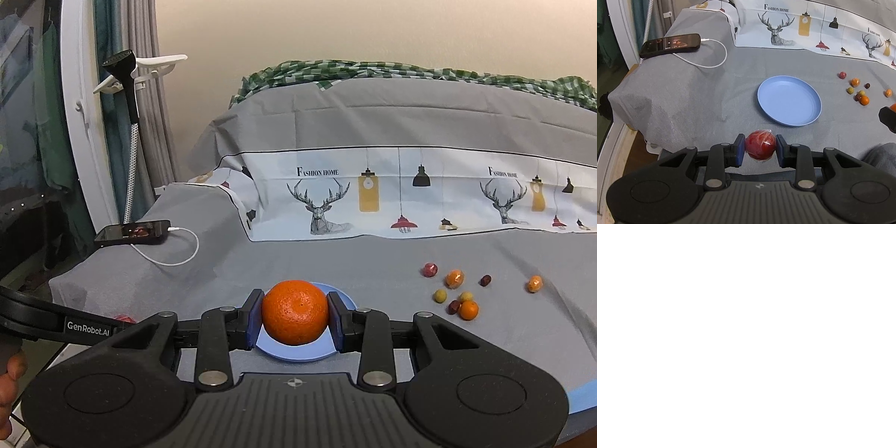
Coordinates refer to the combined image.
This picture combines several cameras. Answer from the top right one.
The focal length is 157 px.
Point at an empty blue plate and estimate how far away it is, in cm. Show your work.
Position in the image: (789, 104)
Edges: (759, 86), (819, 116)
Apparent size = √((819 - 759)² + (116 - 86)²) = 67 px
Real size ≈ 19.9 cm
Distance = focal length · real size / apparent size = 157 · 19.9 / 67 = 46.6 cm
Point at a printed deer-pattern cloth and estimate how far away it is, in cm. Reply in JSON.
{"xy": [808, 29], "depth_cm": 73.7}
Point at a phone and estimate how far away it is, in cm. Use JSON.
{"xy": [670, 45], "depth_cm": 32.4}
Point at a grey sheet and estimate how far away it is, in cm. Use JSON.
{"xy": [702, 96], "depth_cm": 33.6}
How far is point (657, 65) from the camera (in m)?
0.287
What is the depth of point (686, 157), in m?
0.081
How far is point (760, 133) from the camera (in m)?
0.140
